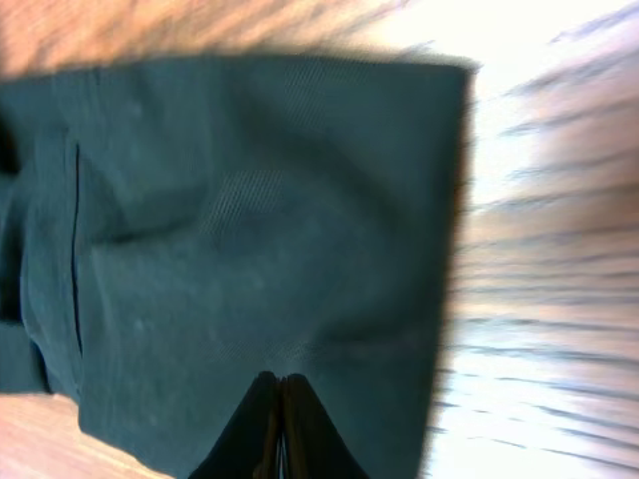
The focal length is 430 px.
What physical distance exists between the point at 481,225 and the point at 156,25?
0.424ft

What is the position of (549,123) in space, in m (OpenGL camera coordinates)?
(0.054, 0.028, -0.107)

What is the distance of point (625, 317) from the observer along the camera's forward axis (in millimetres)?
111

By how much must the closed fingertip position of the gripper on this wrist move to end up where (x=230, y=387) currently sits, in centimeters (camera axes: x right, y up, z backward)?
(-2.5, -2.3, -6.9)

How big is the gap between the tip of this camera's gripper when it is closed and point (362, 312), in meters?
0.049

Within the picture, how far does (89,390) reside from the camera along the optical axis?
0.198m

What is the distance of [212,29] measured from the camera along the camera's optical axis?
0.459 ft

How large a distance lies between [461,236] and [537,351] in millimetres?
37

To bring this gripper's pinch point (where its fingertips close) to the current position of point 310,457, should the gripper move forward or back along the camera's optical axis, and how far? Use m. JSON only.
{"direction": "back", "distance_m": 0.036}

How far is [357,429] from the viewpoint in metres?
0.150

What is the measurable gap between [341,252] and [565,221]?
0.058 meters

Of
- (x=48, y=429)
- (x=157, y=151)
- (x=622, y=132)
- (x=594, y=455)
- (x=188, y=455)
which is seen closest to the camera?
(x=622, y=132)

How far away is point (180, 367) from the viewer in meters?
0.171

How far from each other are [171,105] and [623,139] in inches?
5.25

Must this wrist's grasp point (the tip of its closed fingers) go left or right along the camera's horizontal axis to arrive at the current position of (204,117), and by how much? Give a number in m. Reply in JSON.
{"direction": "left", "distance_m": 0.030}

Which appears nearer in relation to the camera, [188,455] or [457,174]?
[457,174]

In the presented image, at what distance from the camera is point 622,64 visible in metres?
0.098

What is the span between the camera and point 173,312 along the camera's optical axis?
165 mm

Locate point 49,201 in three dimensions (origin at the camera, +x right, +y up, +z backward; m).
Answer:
(-0.127, 0.018, -0.191)

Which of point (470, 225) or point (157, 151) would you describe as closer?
point (470, 225)

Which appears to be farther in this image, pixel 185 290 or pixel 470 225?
pixel 185 290

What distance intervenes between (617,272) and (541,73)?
0.050 metres

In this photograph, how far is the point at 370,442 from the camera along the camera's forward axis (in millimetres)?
150

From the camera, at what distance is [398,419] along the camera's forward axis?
0.145 metres

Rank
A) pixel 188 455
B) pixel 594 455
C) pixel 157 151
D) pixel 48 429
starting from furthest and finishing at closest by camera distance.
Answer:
pixel 48 429 → pixel 188 455 → pixel 157 151 → pixel 594 455

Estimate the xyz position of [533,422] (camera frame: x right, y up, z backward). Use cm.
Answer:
(6.0, -5.2, -12.7)

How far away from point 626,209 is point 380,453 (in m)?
0.104
